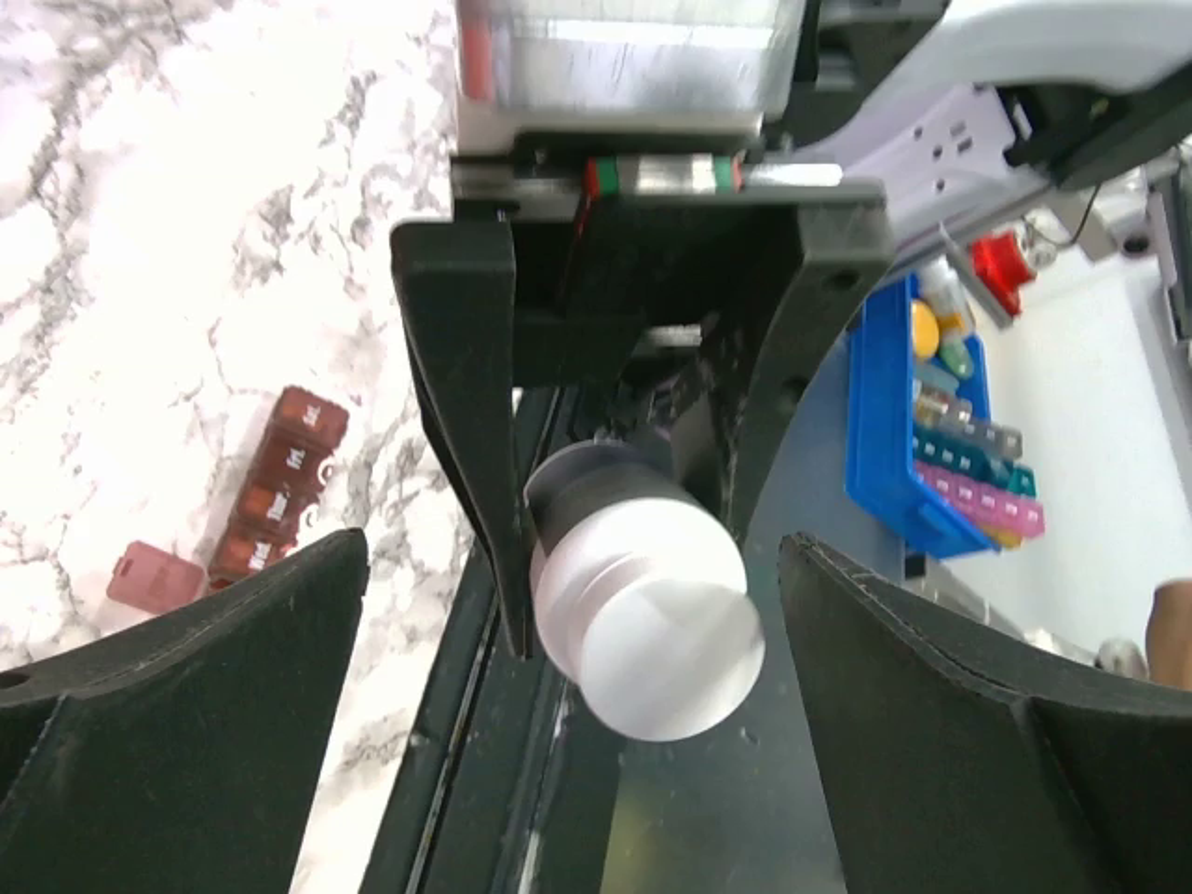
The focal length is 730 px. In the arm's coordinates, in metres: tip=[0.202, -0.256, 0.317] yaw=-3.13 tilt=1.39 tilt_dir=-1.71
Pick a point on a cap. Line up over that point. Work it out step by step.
Cap: at (654, 636)
Spot straight below the gripper: (199, 703)
Error right in the image: about 0.016 m
Error up in the image: about -0.017 m, ignoring height (the point only appears above the landing spot because of the viewpoint)
Image right, in the arm's axes = (cos(yaw), sin(yaw)) = (cos(-3.13), sin(-3.13)) = (-1.000, -0.012)
Image up, in the arm's axes = (-sin(yaw), cos(yaw)) = (0.012, -1.000)
Move = error right * image right + error up * image up = 0.016 * (-1.000, -0.012) + (-0.017) * (0.012, -1.000) = (-0.016, 0.017) m
New position = tip + move = (0.202, -0.256) + (-0.016, 0.017) = (0.186, -0.239) m
Distance to move = sqrt((-0.016)^2 + 0.017^2) = 0.023 m
Lined up before moving (within 0.02 m)? 0.023 >= 0.02, so no
